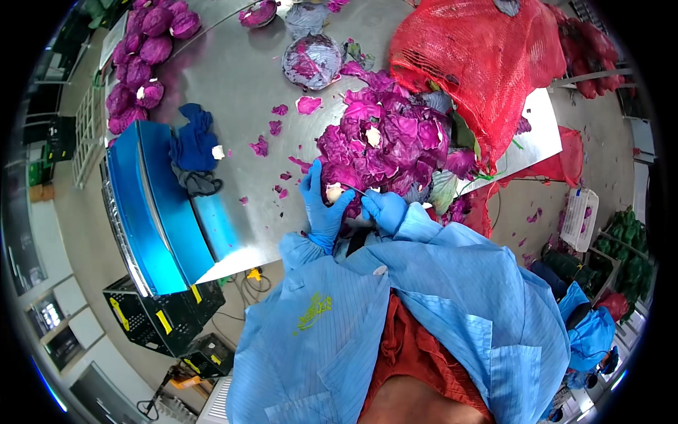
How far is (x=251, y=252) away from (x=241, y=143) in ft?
0.981

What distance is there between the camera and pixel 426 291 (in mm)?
214

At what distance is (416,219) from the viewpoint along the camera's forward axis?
37.3 centimetres

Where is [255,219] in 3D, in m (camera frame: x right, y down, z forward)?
(-0.205, 0.016, 0.560)

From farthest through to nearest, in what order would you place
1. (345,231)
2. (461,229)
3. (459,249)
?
(345,231)
(461,229)
(459,249)

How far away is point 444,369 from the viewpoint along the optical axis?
0.417 feet

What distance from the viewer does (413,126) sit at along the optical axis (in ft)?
1.382

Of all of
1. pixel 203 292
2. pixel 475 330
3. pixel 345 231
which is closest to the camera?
pixel 475 330

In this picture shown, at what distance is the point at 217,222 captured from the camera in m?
0.573

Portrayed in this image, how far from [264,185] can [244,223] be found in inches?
4.82

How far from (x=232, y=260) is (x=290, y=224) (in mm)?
219

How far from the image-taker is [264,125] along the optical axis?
50.9cm

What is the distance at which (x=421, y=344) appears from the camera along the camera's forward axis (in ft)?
0.511

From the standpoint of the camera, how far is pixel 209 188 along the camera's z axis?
0.534 m

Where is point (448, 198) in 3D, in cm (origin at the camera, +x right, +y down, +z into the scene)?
(30.2, -3.9, 50.3)

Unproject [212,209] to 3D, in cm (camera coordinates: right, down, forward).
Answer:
(-35.0, -1.2, 57.1)

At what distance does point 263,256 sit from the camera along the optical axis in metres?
0.578

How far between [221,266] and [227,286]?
1.061 meters

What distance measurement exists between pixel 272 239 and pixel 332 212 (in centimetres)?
22.7

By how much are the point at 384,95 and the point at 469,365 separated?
541 millimetres

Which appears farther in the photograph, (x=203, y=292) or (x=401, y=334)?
(x=203, y=292)

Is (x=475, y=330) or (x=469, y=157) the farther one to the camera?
(x=469, y=157)

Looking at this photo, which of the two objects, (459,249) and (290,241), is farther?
(290,241)
